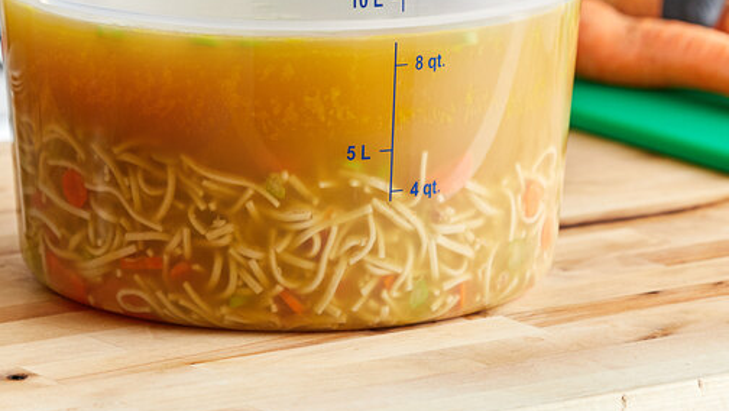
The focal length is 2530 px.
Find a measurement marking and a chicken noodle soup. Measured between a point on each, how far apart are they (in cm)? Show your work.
Measurement marking: at (394, 122), depth: about 118.3 cm
Chicken noodle soup: at (290, 168), depth: about 117.5 cm
Offset across the image: about 5.3 cm
Depth offset = 118.3 - 117.5 = 0.8 cm
Total distance = sqrt(offset across the image^2 + depth offset^2) = sqrt(5.3^2 + 0.8^2) = 5.4 cm
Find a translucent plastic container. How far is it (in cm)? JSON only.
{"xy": [288, 58], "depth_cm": 116.5}
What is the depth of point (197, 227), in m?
1.187
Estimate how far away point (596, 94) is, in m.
1.586
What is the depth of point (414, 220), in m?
1.196
